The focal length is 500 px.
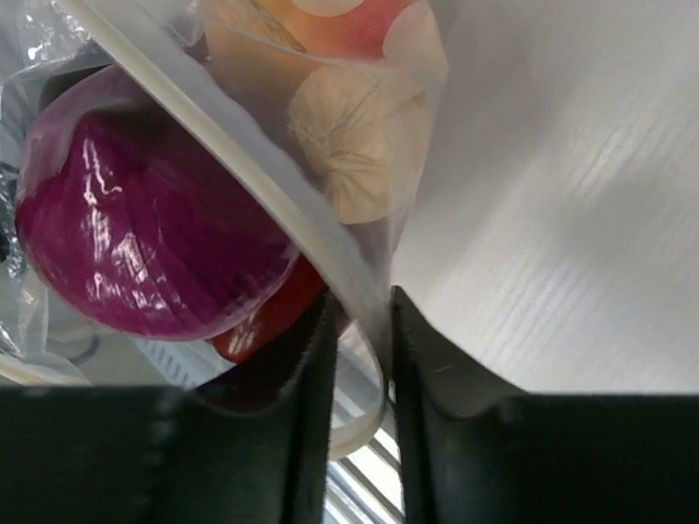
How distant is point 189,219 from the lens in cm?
11.0

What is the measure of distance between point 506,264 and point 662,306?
0.235 feet

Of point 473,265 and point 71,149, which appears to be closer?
point 71,149

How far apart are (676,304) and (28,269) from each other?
0.25m

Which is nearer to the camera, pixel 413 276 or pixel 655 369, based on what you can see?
pixel 655 369

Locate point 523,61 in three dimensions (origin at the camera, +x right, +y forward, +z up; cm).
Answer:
(8.2, 23.1, 9.4)

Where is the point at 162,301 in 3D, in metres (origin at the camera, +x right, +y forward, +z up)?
(-0.042, 0.113, -0.009)

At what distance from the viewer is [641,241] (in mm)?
214

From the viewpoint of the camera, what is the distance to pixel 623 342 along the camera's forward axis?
223 mm

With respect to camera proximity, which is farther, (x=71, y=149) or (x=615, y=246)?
(x=615, y=246)

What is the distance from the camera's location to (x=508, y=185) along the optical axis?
0.24 metres

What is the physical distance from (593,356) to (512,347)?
3.9 cm

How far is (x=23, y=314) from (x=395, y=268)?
181mm

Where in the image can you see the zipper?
(275,193)

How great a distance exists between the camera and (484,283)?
0.850 feet

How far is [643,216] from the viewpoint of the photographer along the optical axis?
8.33 inches

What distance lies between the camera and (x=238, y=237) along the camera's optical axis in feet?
0.38

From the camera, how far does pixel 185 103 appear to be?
8.5 cm
